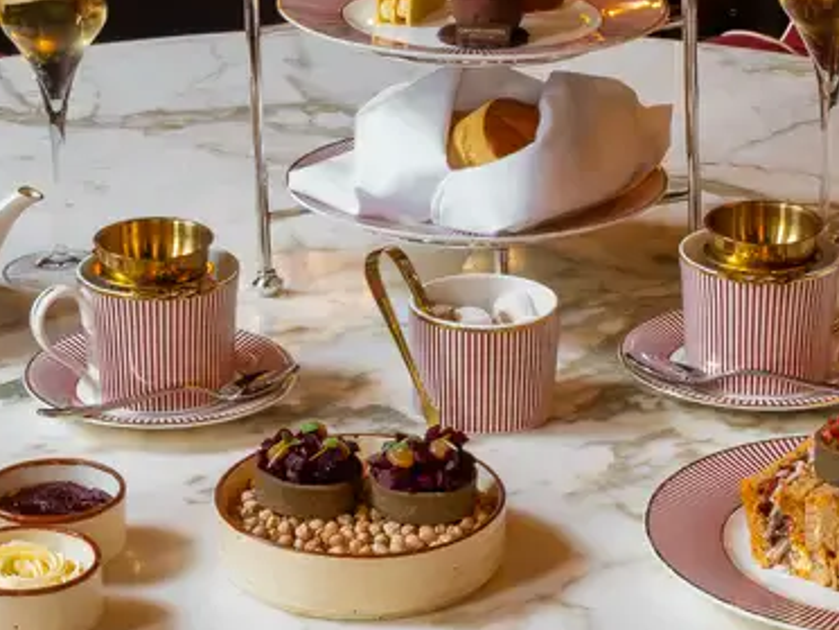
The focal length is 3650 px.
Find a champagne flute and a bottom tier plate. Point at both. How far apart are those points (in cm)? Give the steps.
Champagne flute: at (50, 3), depth ≈ 195.6 cm
Bottom tier plate: at (461, 235), depth ≈ 185.5 cm
Offset in the image plane ≈ 24.8 cm
Depth offset = 195.6 − 185.5 = 10.1 cm
Straight-line distance = √(offset in the image plane² + depth offset²) = √(24.8² + 10.1²) = 26.8 cm
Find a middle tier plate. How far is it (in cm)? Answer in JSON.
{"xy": [544, 30], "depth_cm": 197.0}
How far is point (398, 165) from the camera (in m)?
1.90
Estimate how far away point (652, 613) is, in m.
1.60
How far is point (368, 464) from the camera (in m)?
1.64
